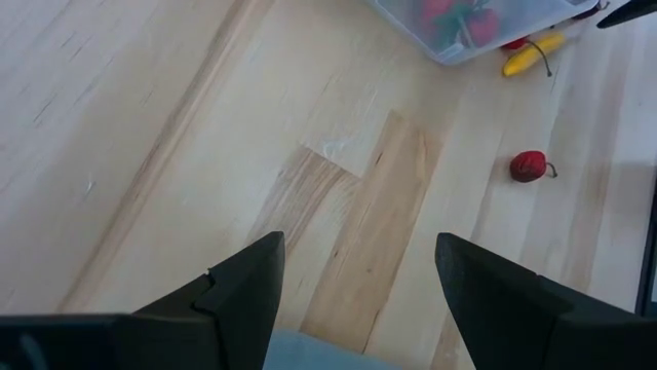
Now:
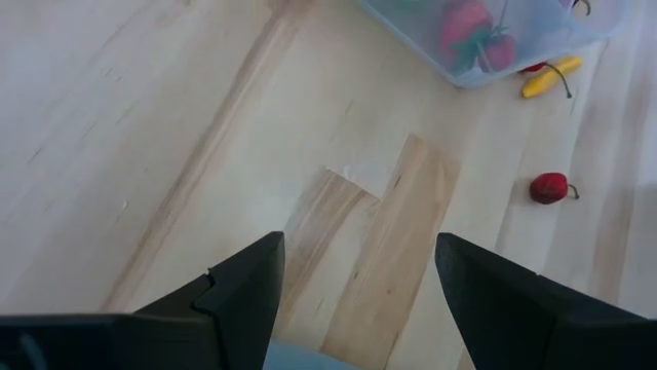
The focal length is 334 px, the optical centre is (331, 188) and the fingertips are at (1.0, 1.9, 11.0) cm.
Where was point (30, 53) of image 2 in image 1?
out of view
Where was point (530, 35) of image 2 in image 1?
[512, 9]
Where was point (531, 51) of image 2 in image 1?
[512, 26]
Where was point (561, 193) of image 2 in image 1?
[539, 171]
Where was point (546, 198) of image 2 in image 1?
[525, 177]
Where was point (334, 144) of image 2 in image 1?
[311, 122]
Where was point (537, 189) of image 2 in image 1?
[517, 168]
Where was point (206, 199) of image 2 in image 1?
[179, 180]
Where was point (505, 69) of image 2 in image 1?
[486, 45]
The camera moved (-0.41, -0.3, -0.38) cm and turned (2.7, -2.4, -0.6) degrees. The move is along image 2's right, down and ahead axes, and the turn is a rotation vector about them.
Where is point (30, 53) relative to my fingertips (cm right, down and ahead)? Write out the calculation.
In image 1: out of view, so can't triangulate
Depth by eye ≈ 14.3 cm
Right of the camera ≈ -13.1 cm
Down from the camera ≈ -5.8 cm
Offset = (right, down, depth) - fingertips = (-13.1, -5.8, 14.3) - (1.0, 1.9, 11.0) = (-14.1, -7.7, 3.3) cm
Between the fingers? no
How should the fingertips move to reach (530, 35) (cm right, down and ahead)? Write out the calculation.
In image 1: (512, 9)
Lens distortion: small
With the camera's turn undone = (512, 9) rotated by (-2.7, 2.4, 0.6) degrees = (528, 27)
Disparity in y = 27 - 35 = -8 px, too small to triangulate
Depth by eye ≈ 17.8 cm
Right of the camera ≈ 10.8 cm
Down from the camera ≈ -8.3 cm
Offset = (right, down, depth) - fingertips = (10.8, -8.3, 17.8) - (1.0, 1.9, 11.0) = (9.8, -10.2, 6.8) cm
Between the fingers? no
